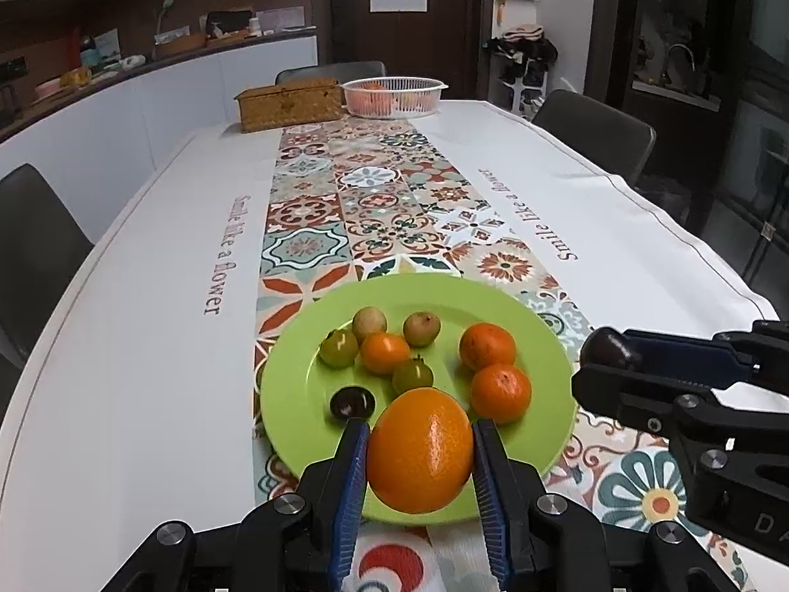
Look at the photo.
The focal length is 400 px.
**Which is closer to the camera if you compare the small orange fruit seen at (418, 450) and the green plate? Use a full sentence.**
Out of the small orange fruit seen at (418, 450) and the green plate, closest to the camera is the small orange fruit.

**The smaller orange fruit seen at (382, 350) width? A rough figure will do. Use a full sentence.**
The smaller orange fruit seen at (382, 350) measures 3 centimeters across.

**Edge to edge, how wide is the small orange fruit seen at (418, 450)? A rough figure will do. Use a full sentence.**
The real-world width of the small orange fruit seen at (418, 450) is close to 3 centimeters.

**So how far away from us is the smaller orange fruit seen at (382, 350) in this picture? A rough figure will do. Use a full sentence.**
The distance from the camera to the smaller orange fruit seen at (382, 350) is 27 centimeters.

